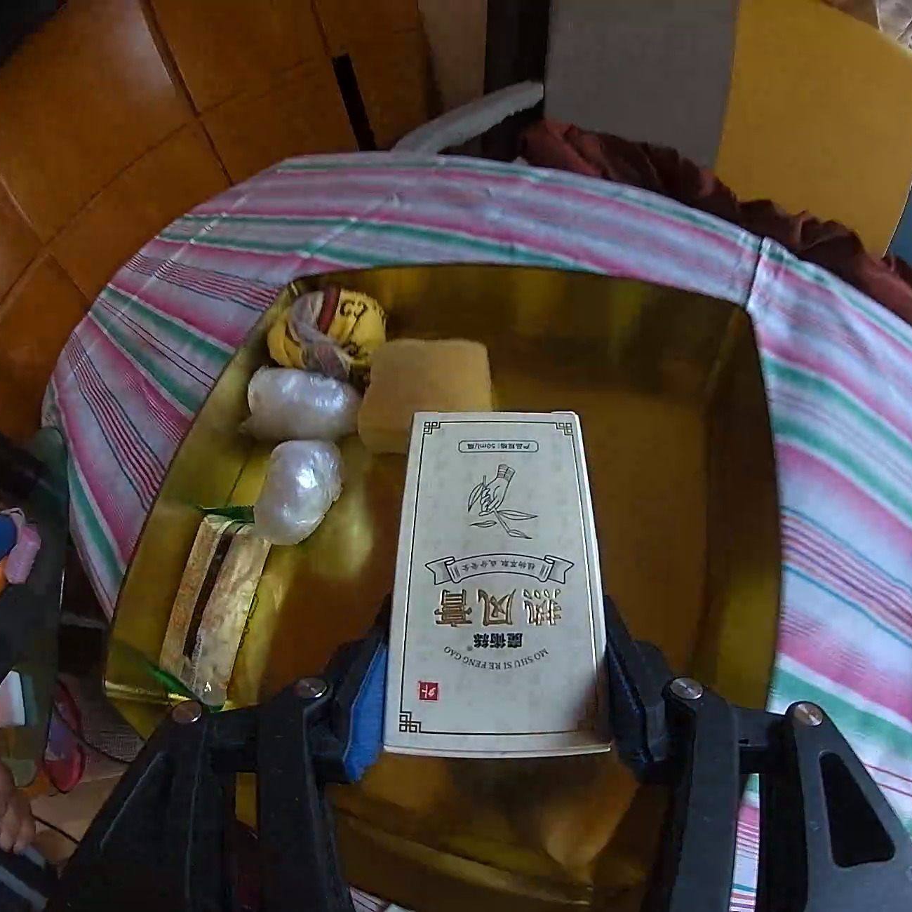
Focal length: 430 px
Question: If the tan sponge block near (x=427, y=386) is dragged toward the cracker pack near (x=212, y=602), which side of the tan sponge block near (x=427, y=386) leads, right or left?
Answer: Left

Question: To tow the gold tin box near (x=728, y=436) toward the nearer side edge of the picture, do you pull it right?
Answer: Yes

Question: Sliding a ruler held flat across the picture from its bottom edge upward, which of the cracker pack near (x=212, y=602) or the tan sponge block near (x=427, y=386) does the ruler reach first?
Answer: The cracker pack

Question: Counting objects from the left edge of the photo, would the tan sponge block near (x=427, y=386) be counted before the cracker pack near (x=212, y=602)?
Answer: No

